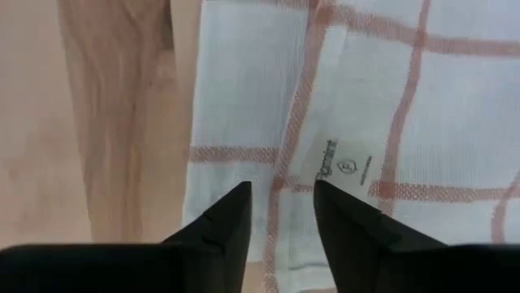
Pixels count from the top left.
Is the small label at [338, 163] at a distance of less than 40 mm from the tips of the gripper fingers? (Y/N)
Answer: Y
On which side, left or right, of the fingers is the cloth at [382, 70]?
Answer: right
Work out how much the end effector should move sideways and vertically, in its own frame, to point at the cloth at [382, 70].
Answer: 40 mm to the right, 49 mm up
